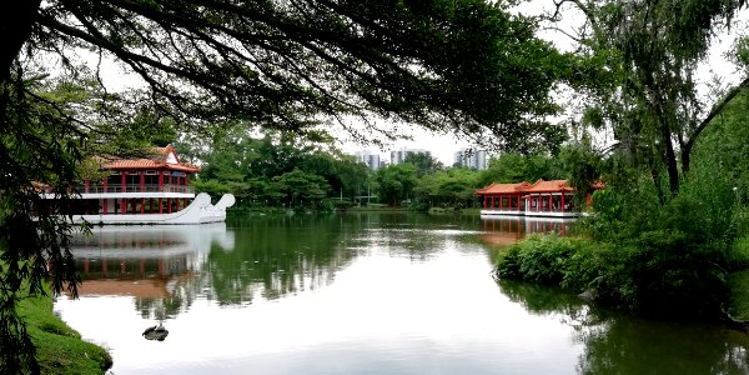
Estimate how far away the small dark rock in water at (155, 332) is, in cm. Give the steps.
Opposite edges: (141, 334), (168, 332)
Actual size ≈ 34.0 cm
Size in the image = √((168 − 141)² + (334 − 332)²) = 27 px
Focal length ≈ 570 px
Depth = focal length × actual size / size in the image = 570 × 34.0 / 27 = 717.8 cm
